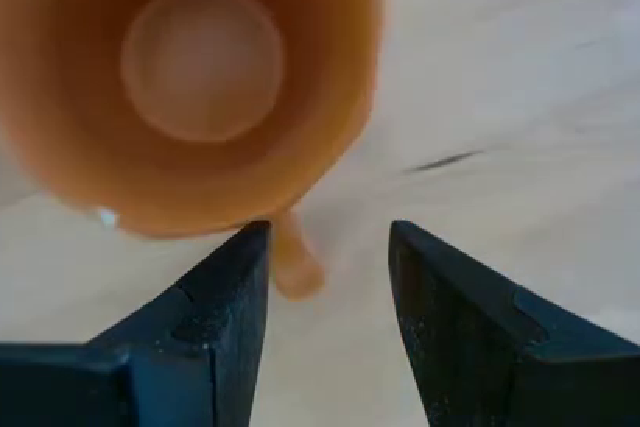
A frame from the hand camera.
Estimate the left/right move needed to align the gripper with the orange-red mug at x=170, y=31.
2.1 in left.
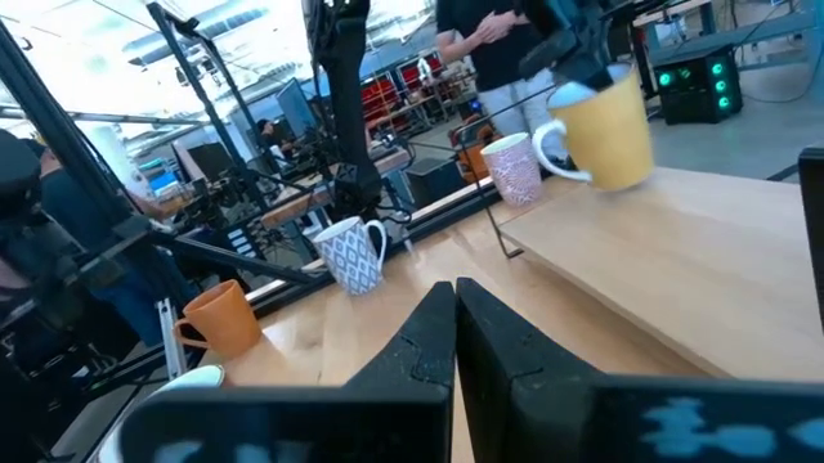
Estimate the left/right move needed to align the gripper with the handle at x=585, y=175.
7.4 in right.
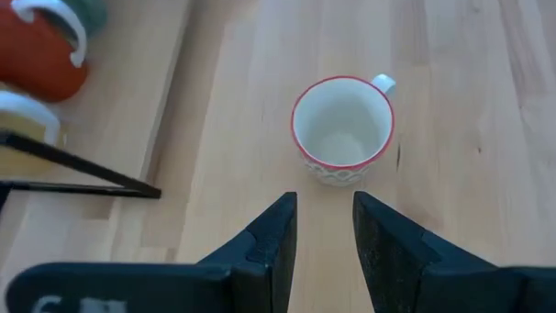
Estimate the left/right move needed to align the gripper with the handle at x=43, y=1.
9.8 in left.
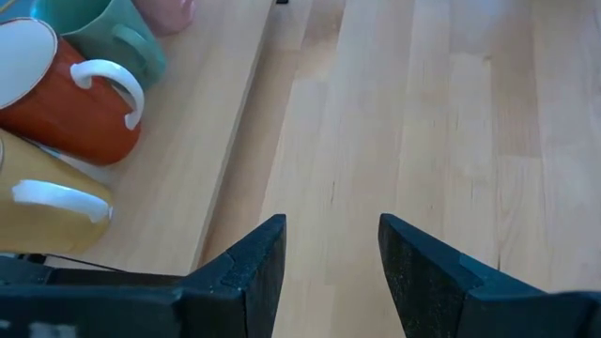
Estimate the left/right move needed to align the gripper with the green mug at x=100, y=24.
7.6 in left.
